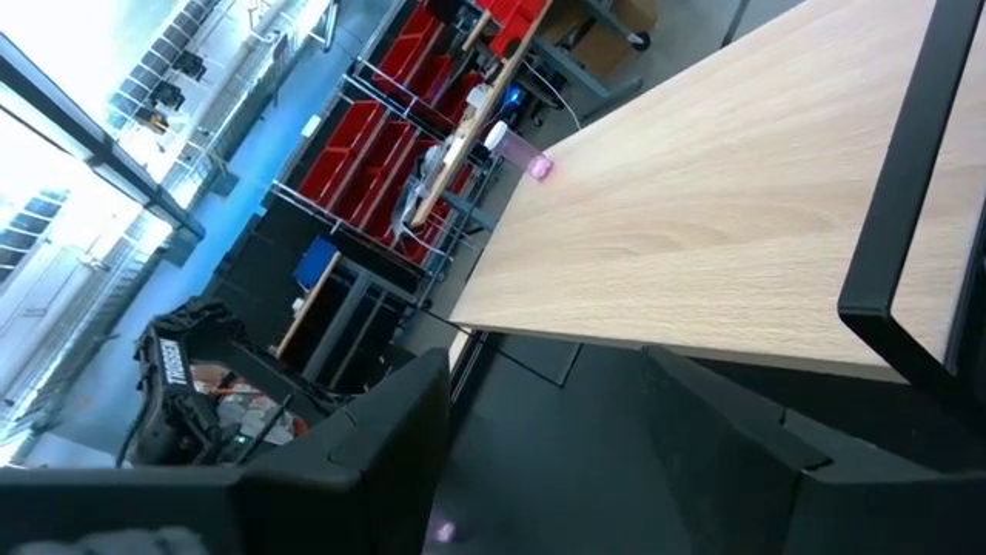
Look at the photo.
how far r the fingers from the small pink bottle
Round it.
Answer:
0.37 m
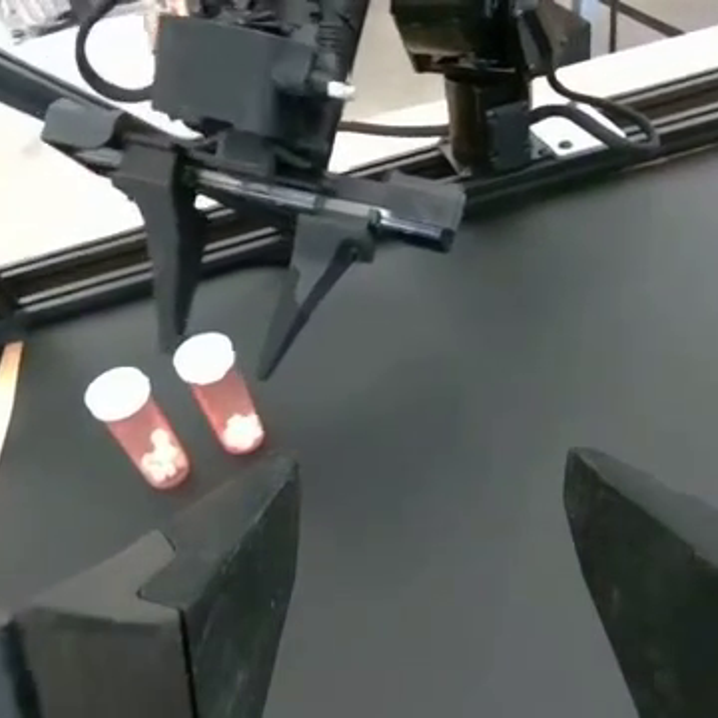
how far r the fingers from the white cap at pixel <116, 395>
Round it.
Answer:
0.21 m
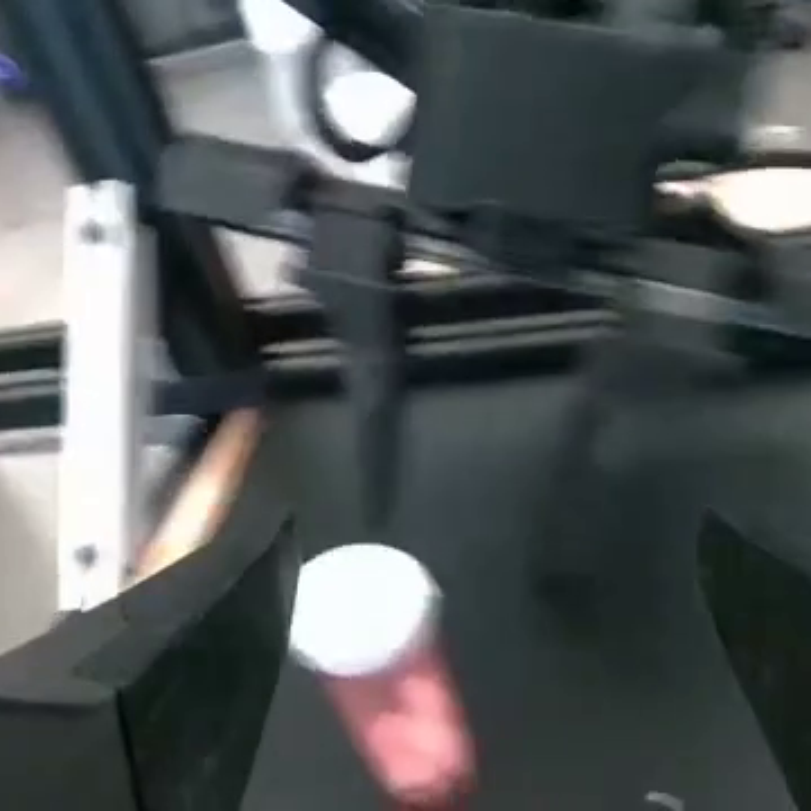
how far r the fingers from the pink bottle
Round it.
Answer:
0.04 m
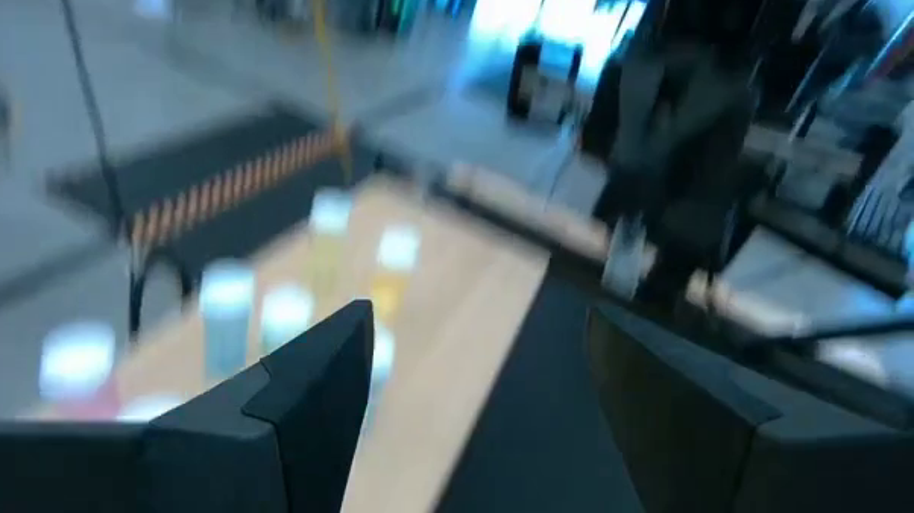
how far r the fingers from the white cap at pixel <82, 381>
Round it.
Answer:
0.18 m
